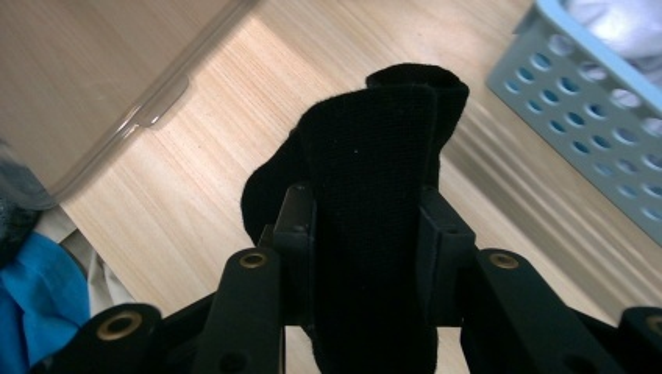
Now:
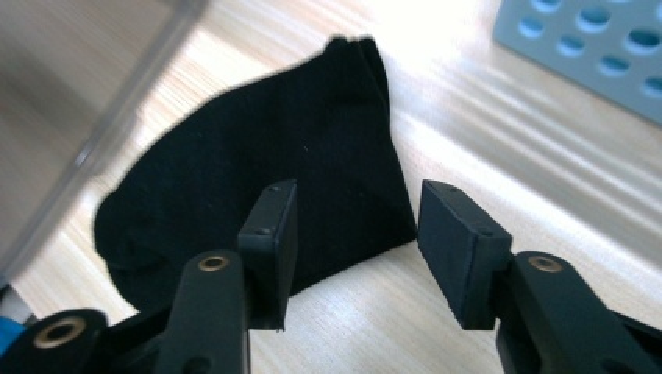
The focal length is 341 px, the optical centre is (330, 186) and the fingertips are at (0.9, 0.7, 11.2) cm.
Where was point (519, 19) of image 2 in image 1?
[505, 80]
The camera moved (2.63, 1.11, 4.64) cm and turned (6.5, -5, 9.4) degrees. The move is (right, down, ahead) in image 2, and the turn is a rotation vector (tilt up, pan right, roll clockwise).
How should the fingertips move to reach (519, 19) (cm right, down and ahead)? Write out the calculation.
Match in image 1: (505, 80)
Lens distortion: small
With the camera's turn undone = (505, 80) rotated by (-6.5, 5, -9.4) degrees = (520, 87)
Disparity in y = 87 - 19 = 68 px
Pixels from centre = 87 - 186 = -99 px
Depth = (focal length × move down - pixels from centre × move ahead) / disparity = (341 × 1.11 - (-99) × 4.64) / 68 = (378.51 - (-459.36)) / 68 = 837.87 / 68 = 12.3 cm
Right of the camera = (x - centre x) × depth / focal length = (519 - 330) × 12.3 / 341 = 6.8 cm
Down from the camera = (y - centre y) × depth / focal length = (19 - 186) × 12.3 / 341 = -6.0 cm
From the fingertips = (right, down, depth) - fingertips = (6.8, -6.0, 12.3) - (0.9, 0.7, 11.2) = (5.9, -6.7, 1.1) cm
Between the fingers? no
